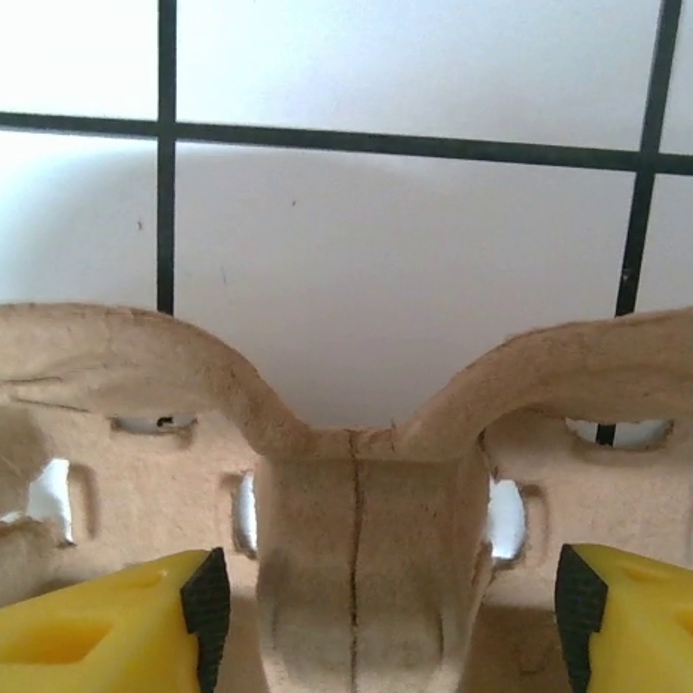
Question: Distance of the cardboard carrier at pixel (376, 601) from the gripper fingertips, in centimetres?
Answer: I estimate 0.5 centimetres.

